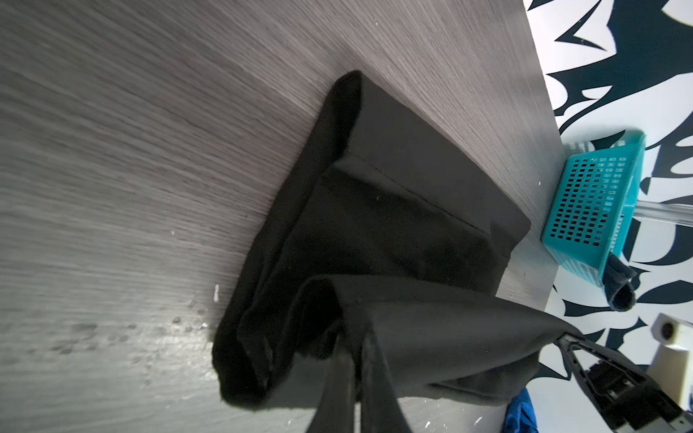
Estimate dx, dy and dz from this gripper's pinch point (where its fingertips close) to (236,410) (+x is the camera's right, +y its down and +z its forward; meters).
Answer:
(-0.076, 0.073, 0.062)

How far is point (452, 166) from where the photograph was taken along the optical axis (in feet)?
0.81

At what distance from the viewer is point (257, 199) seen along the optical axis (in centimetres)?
14.1

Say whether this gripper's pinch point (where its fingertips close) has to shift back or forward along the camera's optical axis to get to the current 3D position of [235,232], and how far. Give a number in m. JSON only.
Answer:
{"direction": "forward", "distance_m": 0.042}

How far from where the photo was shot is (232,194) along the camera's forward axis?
0.13 m

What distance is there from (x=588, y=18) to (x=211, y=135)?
46.9cm

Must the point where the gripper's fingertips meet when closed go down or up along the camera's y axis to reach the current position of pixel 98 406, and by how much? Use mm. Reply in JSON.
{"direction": "down", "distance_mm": 37}

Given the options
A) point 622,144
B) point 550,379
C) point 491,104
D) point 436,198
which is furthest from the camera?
point 550,379

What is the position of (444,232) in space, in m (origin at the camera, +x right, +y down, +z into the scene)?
(0.093, 0.022, 0.246)

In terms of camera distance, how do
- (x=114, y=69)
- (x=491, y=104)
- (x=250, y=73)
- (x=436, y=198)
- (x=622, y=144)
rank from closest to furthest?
(x=114, y=69) → (x=250, y=73) → (x=436, y=198) → (x=491, y=104) → (x=622, y=144)

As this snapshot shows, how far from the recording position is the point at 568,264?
56.4 cm

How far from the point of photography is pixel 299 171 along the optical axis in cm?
15.1

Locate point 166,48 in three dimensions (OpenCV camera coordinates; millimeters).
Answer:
(-81, -65, 105)

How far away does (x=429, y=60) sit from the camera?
0.684ft

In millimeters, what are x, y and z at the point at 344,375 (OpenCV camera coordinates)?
(-2, 45, 70)

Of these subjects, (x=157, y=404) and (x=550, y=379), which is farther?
(x=550, y=379)

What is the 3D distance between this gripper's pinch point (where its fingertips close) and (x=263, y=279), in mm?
76

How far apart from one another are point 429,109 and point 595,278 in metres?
0.57

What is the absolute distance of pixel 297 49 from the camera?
0.14 m

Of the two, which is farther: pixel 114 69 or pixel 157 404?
pixel 157 404

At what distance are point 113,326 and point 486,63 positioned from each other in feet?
1.18

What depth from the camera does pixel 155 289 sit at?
0.12 m

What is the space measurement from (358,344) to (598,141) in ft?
2.28

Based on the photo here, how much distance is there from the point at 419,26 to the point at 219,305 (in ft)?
0.78

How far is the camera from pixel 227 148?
0.13 metres

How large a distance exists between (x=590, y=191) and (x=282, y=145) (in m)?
0.61

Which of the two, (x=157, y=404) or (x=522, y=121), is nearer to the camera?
(x=157, y=404)
